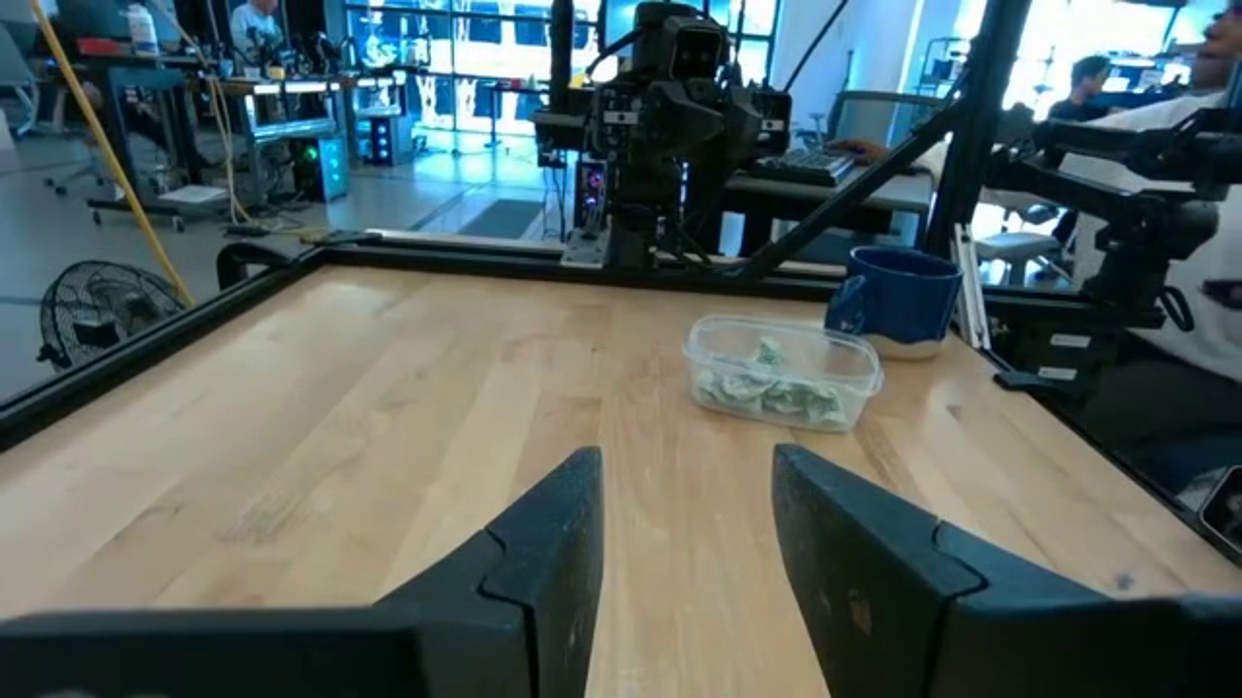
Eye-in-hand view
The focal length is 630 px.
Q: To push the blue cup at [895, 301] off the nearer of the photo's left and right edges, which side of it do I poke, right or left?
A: left
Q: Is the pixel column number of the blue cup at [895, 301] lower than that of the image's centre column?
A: no
